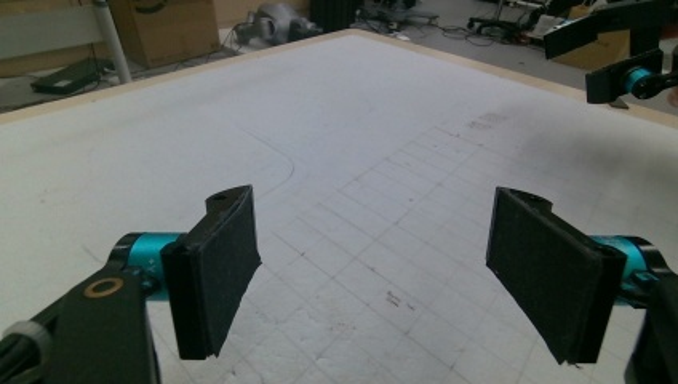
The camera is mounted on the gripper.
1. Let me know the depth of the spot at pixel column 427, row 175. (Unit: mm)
About 269 millimeters.
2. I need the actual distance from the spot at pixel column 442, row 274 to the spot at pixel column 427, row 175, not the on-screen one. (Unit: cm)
It comes to 9.5 centimeters.
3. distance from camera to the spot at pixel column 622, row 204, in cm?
Roughly 25.6 centimeters.
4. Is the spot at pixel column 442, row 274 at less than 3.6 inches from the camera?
no
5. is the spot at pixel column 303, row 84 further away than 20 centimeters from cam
yes
